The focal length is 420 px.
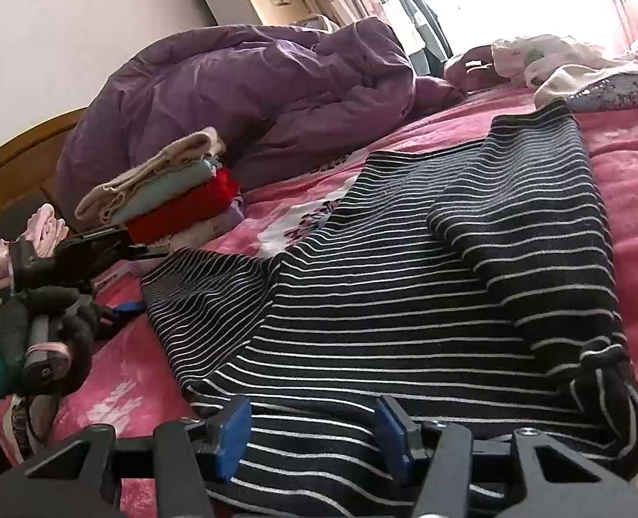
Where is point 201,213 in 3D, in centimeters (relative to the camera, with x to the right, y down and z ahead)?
(-18.1, -7.2, 62.6)

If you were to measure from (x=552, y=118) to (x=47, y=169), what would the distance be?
160.2 centimetres

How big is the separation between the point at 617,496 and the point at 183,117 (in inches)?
36.47

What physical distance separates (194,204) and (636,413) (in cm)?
61.6

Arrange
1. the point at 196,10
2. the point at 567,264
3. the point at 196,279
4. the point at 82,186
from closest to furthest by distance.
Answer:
the point at 567,264 < the point at 196,279 < the point at 82,186 < the point at 196,10

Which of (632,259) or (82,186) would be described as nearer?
(632,259)

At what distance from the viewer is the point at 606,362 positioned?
11.1 centimetres

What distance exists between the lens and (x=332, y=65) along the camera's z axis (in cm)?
83.5

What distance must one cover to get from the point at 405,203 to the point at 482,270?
157mm

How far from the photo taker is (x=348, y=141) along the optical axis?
79.2cm

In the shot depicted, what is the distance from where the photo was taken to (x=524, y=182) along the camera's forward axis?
0.242 m

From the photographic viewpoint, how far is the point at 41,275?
0.354 meters

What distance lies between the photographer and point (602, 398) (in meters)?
0.106

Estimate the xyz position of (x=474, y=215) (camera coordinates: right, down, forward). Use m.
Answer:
(0.092, -0.027, 0.235)

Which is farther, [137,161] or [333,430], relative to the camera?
[137,161]

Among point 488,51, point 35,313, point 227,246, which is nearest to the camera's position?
point 35,313

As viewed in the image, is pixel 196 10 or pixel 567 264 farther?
pixel 196 10

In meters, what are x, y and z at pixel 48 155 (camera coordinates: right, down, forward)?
(-1.033, -0.431, 1.331)

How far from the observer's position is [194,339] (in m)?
0.332

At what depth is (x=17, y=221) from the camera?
3.873 feet

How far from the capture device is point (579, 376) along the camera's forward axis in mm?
116

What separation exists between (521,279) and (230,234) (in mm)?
441

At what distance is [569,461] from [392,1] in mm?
3119
